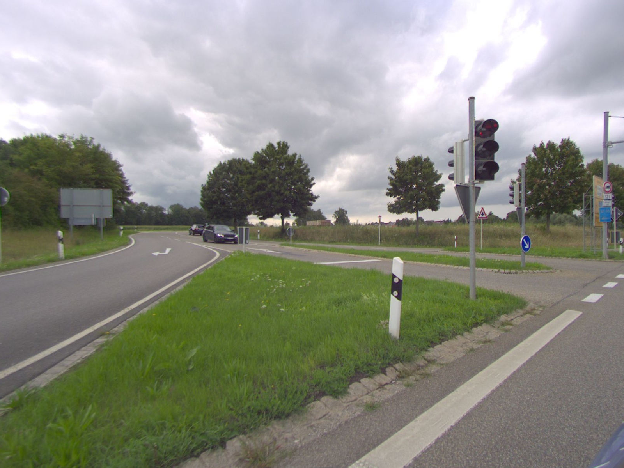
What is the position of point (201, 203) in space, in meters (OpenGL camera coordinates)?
(-16.61, 4.37, -58.96)

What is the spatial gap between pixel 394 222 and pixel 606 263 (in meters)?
23.9

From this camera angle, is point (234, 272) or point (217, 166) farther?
point (217, 166)

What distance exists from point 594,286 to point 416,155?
1160 inches

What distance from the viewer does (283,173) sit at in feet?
141

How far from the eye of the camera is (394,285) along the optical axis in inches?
305

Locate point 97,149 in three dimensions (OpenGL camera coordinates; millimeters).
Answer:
(-27134, 10240, -49875)

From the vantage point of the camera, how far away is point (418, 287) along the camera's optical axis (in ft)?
25.7

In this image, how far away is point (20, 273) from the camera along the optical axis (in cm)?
1122

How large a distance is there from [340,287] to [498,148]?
4005mm

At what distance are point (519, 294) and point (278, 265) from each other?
674cm

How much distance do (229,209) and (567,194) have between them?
42.9 m

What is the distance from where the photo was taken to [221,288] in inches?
292

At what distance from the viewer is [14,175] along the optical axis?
29731 millimetres

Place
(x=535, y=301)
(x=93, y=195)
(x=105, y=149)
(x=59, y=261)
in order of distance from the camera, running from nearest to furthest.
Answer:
(x=535, y=301), (x=59, y=261), (x=93, y=195), (x=105, y=149)

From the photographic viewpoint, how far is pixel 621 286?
956cm

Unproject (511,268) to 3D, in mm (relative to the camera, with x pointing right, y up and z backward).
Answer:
(6896, -1169, -13200)

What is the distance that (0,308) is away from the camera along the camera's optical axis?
6907 millimetres

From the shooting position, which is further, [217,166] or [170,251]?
[217,166]

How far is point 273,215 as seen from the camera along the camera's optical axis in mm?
44075

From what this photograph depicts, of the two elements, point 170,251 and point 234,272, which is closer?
point 234,272

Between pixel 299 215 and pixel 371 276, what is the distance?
114ft

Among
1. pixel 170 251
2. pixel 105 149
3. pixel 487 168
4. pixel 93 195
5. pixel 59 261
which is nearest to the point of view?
pixel 487 168
